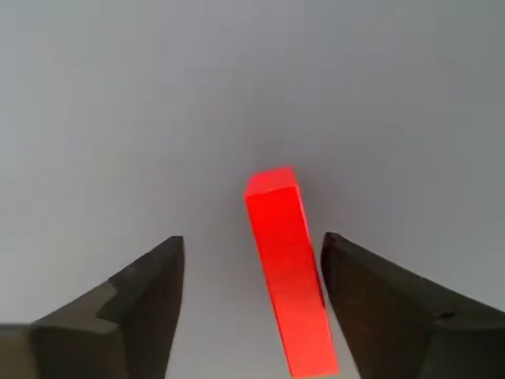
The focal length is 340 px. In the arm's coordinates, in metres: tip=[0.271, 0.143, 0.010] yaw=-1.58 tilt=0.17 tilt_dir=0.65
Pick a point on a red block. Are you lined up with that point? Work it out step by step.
Red block: at (287, 267)
Where the gripper would land: (253, 251)
Error right in the image ≈ 0.010 m
Error up in the image ≈ 0.000 m
Image right, in the arm's axes = (cos(yaw), sin(yaw)) = (cos(-1.58), sin(-1.58)) = (-0.009, -1.000)
Image up, in the arm's axes = (-sin(yaw), cos(yaw)) = (1.000, -0.009)
Move = error right × image right + error up × image up = 0.010 × (-0.009, -1.000) + 0.000 × (1.000, -0.009) = (0.000, -0.010) m
Goal = tip + move = (0.271, 0.143) + (0.000, -0.010) = (0.271, 0.133) m
Distance to move = √(0.000² + (-0.010)²) = 0.010 m
Lined up (within 0.02 m)? 0.010 < 0.02, so yes
